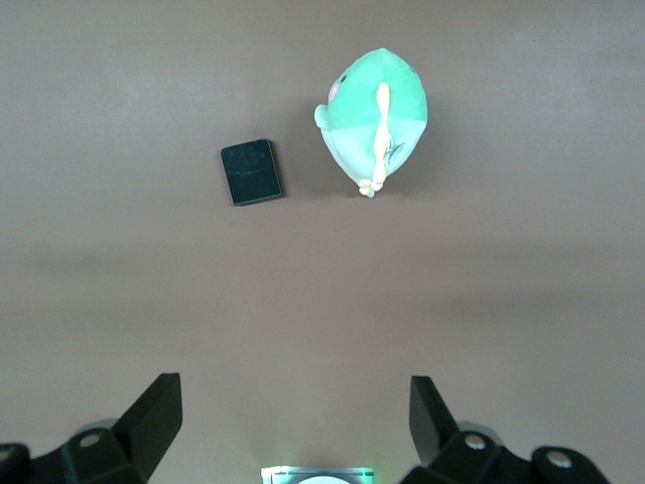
What offset, measured in the gripper's frame, separates the fingertips from the plush dinosaur in inches?

Right by 2.3 inches / up by 6.0 inches / forward by 8.9 inches.

